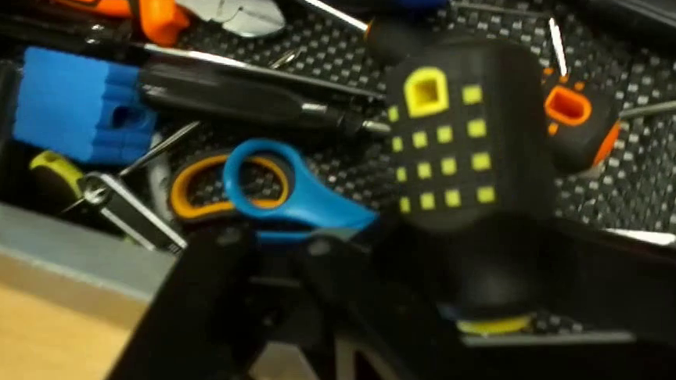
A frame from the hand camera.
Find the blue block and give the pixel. (81, 107)
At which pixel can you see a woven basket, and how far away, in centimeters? This image doesn't seem to have a woven basket in it.
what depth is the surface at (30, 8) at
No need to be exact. 33 centimetres.
